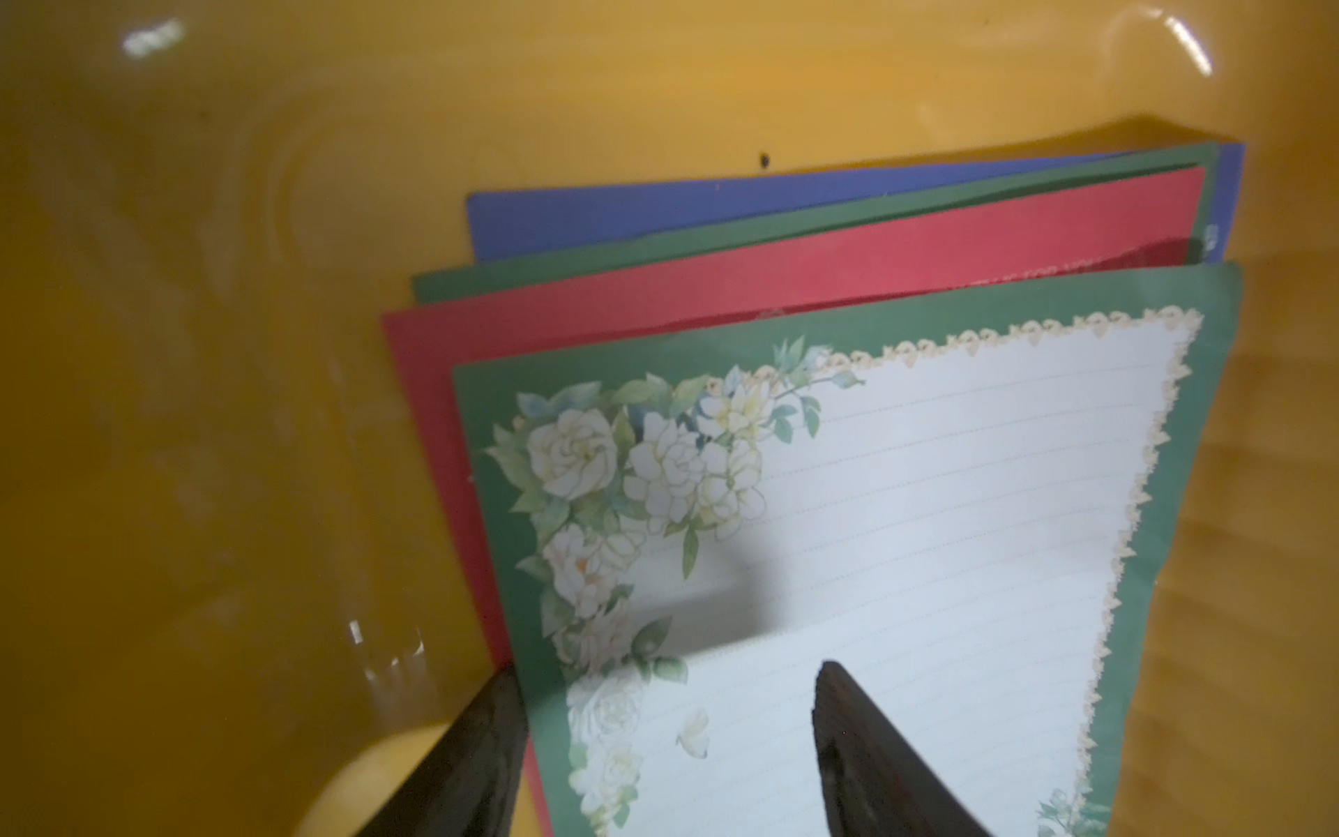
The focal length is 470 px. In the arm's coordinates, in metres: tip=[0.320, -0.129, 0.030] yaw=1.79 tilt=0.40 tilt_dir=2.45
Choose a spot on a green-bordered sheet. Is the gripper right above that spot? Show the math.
Green-bordered sheet: at (906, 508)
Going straight down, the gripper lands at: (663, 668)
Error right in the image ≈ 0.059 m
Error up in the image ≈ 0.026 m
Image right, in the arm's axes = (cos(yaw), sin(yaw)) = (cos(1.79), sin(1.79)) = (-0.217, 0.976)
Image up, in the arm's axes = (-sin(yaw), cos(yaw)) = (-0.976, -0.217)
Move = error right × image right + error up × image up = 0.059 × (-0.217, 0.976) + 0.026 × (-0.976, -0.217) = (-0.038, 0.052) m
Target = tip + move = (0.320, -0.129) + (-0.038, 0.052) = (0.282, -0.077) m
Distance to move = √((-0.038)² + 0.052²) = 0.064 m
Lined up (within 0.02 m)? 0.064 ≥ 0.02, so no
